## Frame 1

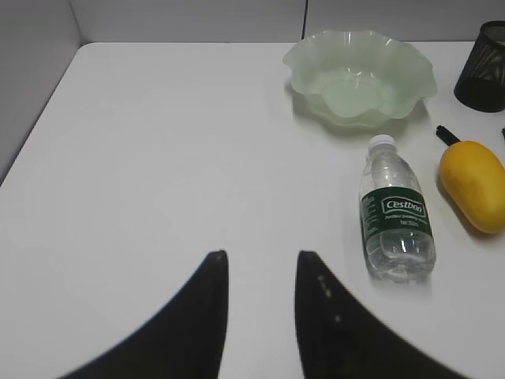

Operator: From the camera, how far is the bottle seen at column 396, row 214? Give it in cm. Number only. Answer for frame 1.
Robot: 37.2
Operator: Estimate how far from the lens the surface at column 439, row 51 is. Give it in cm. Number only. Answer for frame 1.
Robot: 68.1
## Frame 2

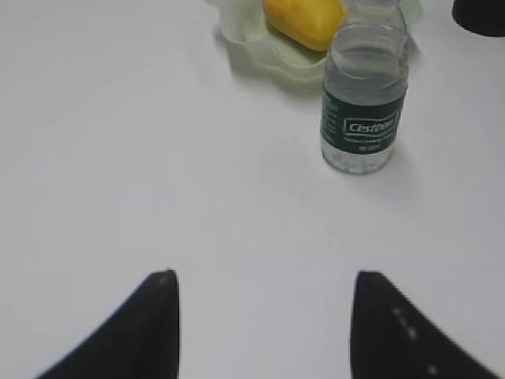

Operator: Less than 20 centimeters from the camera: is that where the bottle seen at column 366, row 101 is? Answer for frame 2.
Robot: no
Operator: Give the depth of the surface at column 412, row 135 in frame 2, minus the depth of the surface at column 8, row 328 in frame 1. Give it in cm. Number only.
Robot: 14.5
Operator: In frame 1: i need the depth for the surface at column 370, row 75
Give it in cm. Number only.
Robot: 61.3
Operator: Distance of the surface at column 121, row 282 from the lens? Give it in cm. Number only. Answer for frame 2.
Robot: 40.1
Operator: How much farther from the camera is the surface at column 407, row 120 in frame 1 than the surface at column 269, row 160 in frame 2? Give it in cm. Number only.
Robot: 7.4
